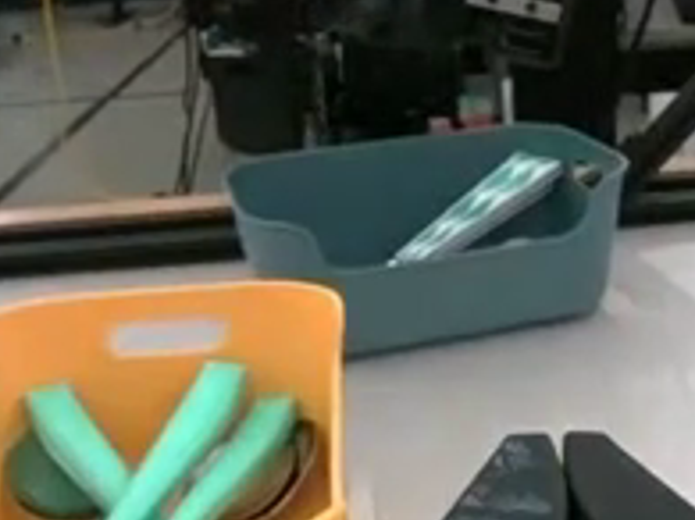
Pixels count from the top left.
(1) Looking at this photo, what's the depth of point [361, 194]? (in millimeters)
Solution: 700
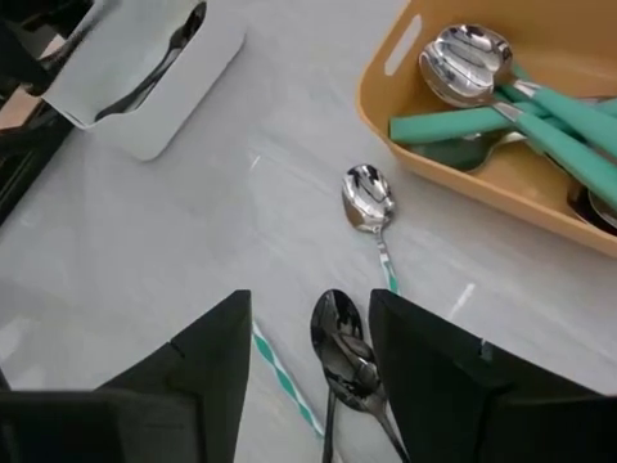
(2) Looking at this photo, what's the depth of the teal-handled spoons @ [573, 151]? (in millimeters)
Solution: 256
